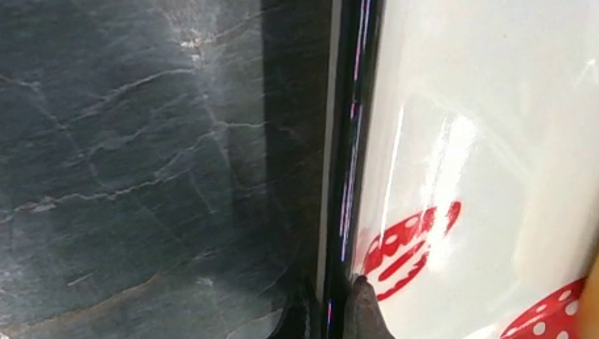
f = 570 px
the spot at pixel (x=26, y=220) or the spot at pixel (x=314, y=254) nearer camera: the spot at pixel (x=26, y=220)
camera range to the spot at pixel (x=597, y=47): 14.5 centimetres
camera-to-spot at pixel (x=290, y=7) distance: 9.9 centimetres
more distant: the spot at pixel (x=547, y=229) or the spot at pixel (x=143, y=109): the spot at pixel (x=547, y=229)
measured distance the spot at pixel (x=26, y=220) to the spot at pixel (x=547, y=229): 16.2 centimetres
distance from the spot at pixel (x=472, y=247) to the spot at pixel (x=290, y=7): 10.6 centimetres
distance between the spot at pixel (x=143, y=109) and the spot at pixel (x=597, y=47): 11.5 centimetres
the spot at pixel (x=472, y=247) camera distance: 17.4 centimetres
